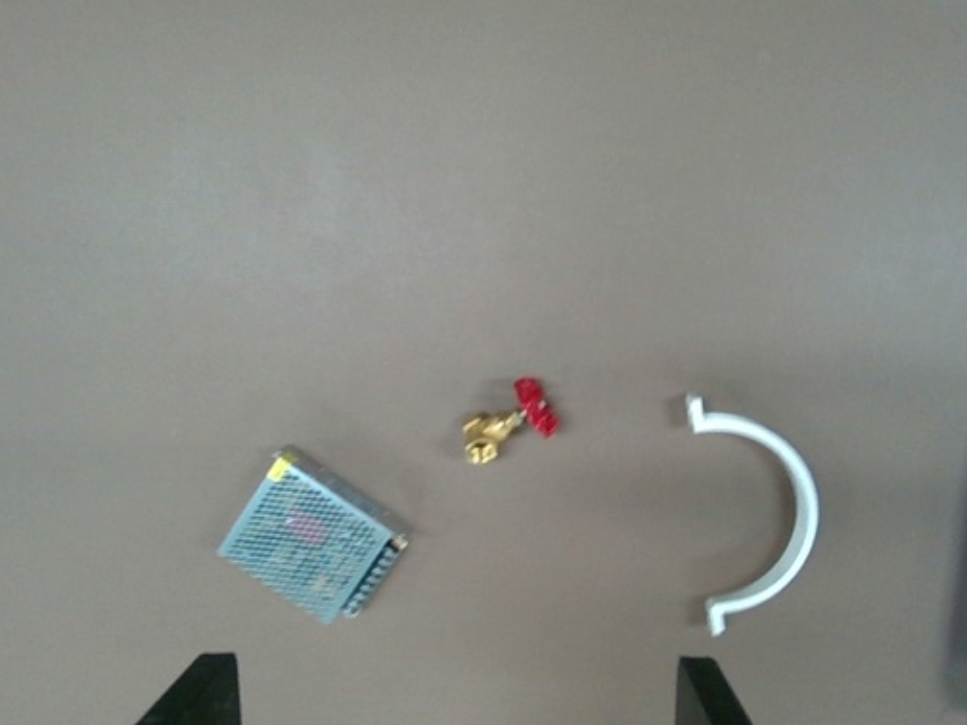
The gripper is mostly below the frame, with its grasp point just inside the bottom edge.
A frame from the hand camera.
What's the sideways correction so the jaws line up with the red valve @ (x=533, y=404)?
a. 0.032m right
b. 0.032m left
a
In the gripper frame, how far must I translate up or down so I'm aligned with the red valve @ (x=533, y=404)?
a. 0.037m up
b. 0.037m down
a
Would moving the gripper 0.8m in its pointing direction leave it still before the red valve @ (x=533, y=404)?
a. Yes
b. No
b
